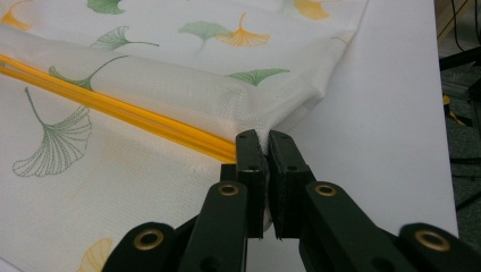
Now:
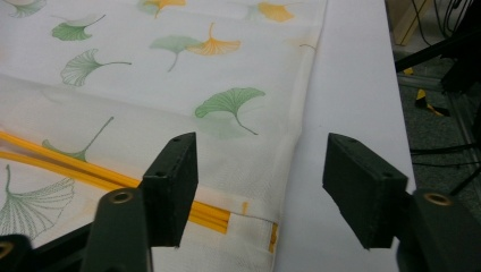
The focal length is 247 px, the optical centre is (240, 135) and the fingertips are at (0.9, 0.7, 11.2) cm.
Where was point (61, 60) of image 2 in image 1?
[93, 32]
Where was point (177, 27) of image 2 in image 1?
[206, 13]
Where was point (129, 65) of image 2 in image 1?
[157, 46]
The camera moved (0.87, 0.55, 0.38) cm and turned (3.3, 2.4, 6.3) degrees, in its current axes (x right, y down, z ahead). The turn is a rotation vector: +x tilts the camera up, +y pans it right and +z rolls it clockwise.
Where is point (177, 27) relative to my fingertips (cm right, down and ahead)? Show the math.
In image 1: (206, 13)
Lens distortion: small
Corrected for the turn = (206, 13) rotated by (-3.3, -2.4, -6.3) degrees = (184, 34)
Disparity in x = 184 - 177 = 7 px, too small to triangulate
Depth by eye: about 27.3 cm
Right of the camera = (x - centre x) * depth / focal length = (177 - 240) * 27.3 / 247 = -7.0 cm
Down from the camera = (y - centre y) * depth / focal length = (27 - 135) * 27.3 / 247 = -11.9 cm
Offset = (right, down, depth) - fingertips = (-7.0, -11.9, 27.3) - (0.9, 0.7, 11.2) = (-7.9, -12.6, 16.1) cm
Would the fingertips close on that exact spot? no
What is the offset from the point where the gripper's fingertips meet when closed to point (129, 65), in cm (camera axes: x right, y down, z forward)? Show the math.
In image 1: (157, 46)
Lens distortion: small, but there's too little parallax to triangulate reliably
Depth by eye: about 23.2 cm
Right of the camera = (x - centre x) * depth / focal length = (129 - 240) * 23.2 / 247 = -10.4 cm
Down from the camera = (y - centre y) * depth / focal length = (65 - 135) * 23.2 / 247 = -6.6 cm
Offset = (right, down, depth) - fingertips = (-10.4, -6.6, 23.2) - (0.9, 0.7, 11.2) = (-11.3, -7.3, 12.0) cm
Would the fingertips close on that exact spot? no
